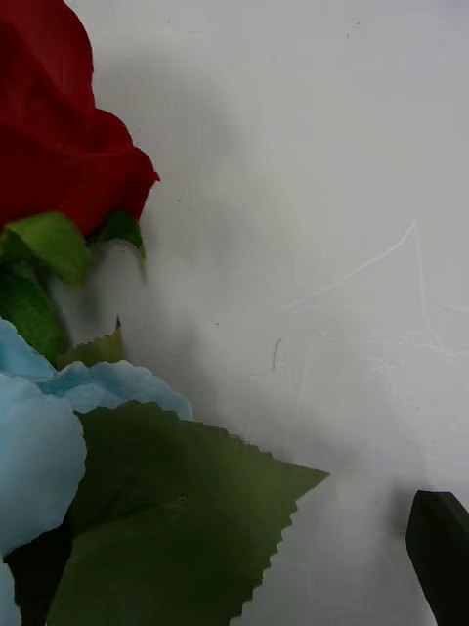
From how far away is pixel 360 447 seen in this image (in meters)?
0.11

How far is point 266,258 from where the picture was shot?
0.375ft

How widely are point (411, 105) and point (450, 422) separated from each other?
9.1 centimetres

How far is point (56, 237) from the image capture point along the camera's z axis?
9.9 cm

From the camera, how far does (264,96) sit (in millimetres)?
116

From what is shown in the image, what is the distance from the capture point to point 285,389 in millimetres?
112

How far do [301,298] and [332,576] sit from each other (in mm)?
80

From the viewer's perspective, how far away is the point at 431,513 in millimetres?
86

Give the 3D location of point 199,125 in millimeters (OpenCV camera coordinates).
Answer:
(-9, -59, 119)

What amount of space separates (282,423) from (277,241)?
0.05m

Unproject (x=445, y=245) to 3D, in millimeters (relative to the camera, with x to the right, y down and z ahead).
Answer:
(60, -19, 107)

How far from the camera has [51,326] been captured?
11.4cm

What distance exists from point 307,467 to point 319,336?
0.04 m

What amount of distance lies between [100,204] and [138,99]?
0.04m

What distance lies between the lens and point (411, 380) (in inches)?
4.22

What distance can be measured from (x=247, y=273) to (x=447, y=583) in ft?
0.29

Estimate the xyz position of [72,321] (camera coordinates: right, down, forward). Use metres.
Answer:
(-0.050, 0.002, 0.122)

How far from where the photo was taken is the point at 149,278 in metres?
0.12
